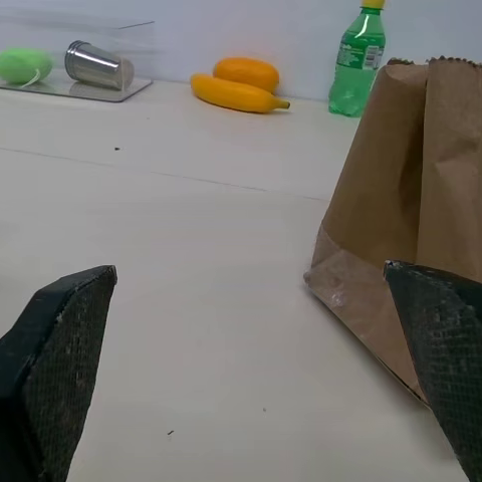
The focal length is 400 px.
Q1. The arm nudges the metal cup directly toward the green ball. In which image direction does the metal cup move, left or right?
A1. left

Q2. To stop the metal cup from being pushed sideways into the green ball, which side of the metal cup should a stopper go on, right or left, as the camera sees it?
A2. left

